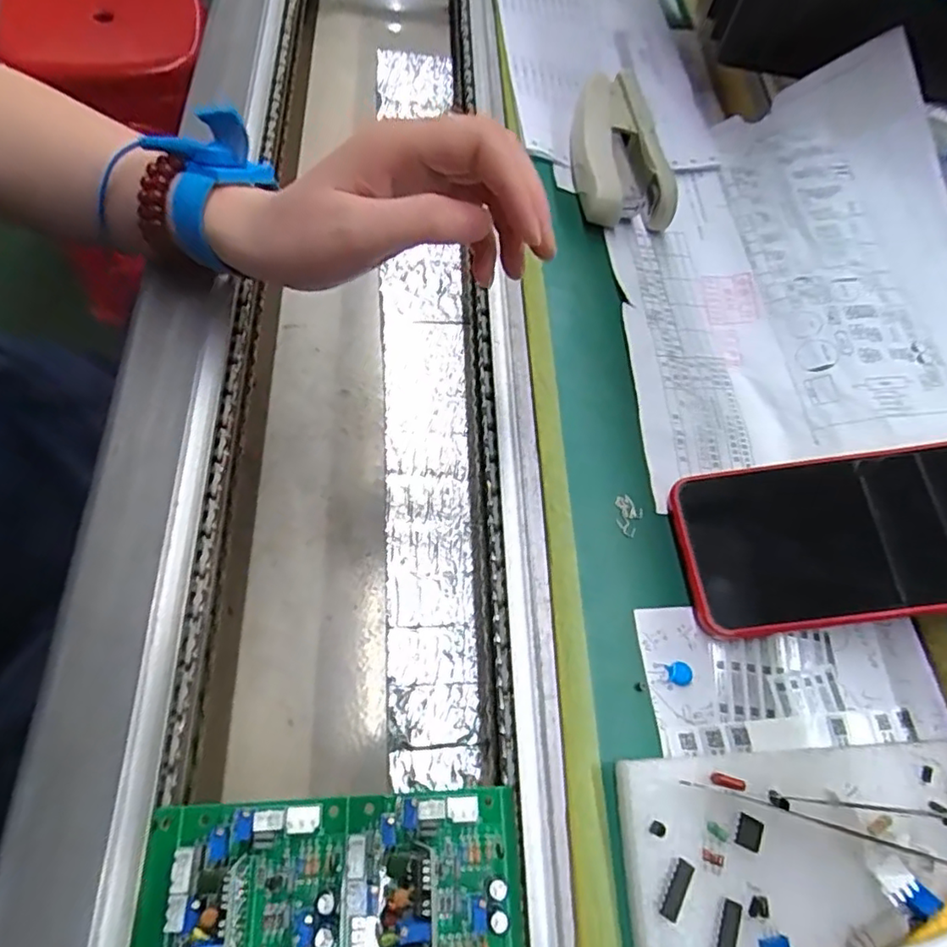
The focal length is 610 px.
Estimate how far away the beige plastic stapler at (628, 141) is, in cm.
39.3
